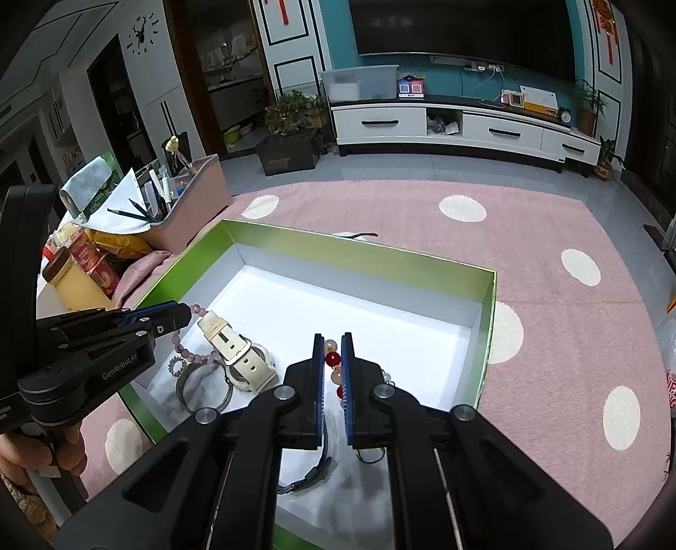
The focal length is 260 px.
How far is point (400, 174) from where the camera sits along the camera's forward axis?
1.383m

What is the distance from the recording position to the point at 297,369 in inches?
3.69

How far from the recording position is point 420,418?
6.2 centimetres

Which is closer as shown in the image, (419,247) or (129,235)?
(419,247)

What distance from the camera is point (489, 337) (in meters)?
0.126

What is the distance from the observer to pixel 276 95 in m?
1.668

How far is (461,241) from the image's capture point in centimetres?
29.1

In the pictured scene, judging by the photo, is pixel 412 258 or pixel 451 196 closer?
pixel 412 258

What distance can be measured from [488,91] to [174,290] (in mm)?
2111

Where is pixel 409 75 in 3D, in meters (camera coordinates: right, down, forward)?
(0.496, -1.317, 1.291)

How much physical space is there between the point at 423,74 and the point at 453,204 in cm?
170.1

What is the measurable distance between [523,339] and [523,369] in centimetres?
3.0

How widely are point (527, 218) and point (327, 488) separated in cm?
40.8

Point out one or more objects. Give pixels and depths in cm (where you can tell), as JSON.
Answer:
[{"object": "green box", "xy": [363, 258], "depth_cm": 21.0}, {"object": "metal bangle", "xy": [203, 387]}, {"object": "pale purple bead bracelet", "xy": [188, 353]}, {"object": "dark watch", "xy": [312, 470], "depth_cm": 13.5}, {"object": "cream watch", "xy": [240, 351], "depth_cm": 17.0}, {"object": "black hair clip", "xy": [359, 235]}]

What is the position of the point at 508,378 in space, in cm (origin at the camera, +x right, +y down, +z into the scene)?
(14.6, 8.6, 16.9)

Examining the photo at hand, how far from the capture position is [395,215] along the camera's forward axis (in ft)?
1.138

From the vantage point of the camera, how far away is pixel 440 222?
32.3 cm

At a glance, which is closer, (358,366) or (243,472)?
(243,472)
